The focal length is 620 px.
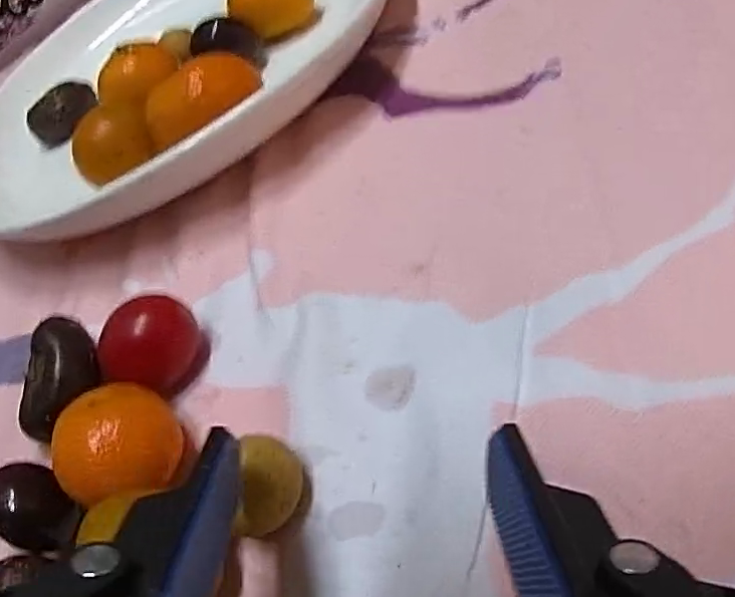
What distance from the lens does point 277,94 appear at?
19.3 centimetres

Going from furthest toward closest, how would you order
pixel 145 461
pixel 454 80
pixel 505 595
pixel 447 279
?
1. pixel 454 80
2. pixel 447 279
3. pixel 145 461
4. pixel 505 595

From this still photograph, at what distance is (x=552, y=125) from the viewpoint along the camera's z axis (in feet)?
0.62

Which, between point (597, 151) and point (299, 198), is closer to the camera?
point (597, 151)

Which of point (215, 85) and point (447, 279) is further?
point (215, 85)

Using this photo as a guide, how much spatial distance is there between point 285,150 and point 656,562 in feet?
0.64

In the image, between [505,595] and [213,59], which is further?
[213,59]

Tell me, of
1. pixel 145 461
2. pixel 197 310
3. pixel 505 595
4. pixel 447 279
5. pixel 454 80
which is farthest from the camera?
pixel 454 80

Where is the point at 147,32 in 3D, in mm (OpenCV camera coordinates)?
(-136, -164, 340)

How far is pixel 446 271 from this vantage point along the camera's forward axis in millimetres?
173

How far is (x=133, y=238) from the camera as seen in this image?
0.23 metres

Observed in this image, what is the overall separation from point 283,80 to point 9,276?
163mm

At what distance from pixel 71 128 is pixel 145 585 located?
0.28 metres

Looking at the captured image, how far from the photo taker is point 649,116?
0.579ft

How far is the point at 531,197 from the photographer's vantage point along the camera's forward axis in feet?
0.58

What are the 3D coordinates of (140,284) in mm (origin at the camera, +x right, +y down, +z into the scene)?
(-83, -5, 214)

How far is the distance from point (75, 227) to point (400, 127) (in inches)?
4.85

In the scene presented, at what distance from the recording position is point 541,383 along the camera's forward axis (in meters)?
0.14

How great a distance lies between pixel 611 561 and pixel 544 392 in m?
0.07

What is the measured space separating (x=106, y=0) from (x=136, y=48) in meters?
0.15

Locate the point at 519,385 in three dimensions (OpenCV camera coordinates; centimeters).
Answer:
(3.7, 2.1, 14.5)

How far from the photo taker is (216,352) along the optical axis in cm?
18.4

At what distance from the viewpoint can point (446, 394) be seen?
0.15 m
